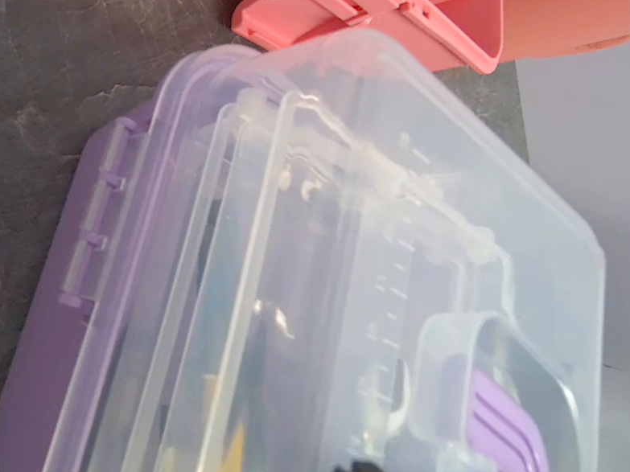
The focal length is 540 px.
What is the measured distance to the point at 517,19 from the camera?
47.1 centimetres

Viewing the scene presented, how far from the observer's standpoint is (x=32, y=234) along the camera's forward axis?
177mm

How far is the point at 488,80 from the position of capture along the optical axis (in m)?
0.55

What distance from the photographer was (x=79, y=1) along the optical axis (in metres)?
0.19

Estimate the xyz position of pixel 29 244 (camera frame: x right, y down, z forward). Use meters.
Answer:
(-0.102, 0.004, 0.177)

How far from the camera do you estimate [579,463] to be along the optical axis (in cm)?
22.8

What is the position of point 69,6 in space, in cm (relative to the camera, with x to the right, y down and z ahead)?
(-9.4, -8.4, 18.9)

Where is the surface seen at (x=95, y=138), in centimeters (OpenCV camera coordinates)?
(-8.4, -3.5, 19.3)

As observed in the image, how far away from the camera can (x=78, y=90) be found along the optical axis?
193mm

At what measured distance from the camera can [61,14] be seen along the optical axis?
0.608 feet

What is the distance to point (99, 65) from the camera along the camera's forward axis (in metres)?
0.20

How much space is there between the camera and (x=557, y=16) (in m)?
0.46
